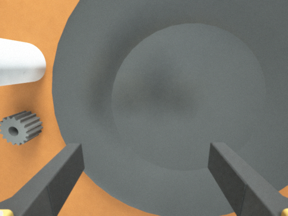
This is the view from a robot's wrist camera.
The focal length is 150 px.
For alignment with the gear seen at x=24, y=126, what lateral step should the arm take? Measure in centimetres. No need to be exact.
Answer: Left by 12 centimetres.
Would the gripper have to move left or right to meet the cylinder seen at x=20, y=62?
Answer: Left.
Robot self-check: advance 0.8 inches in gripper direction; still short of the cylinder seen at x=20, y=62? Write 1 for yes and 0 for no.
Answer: 1
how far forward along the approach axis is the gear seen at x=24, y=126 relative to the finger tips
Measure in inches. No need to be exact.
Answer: About 2 inches.
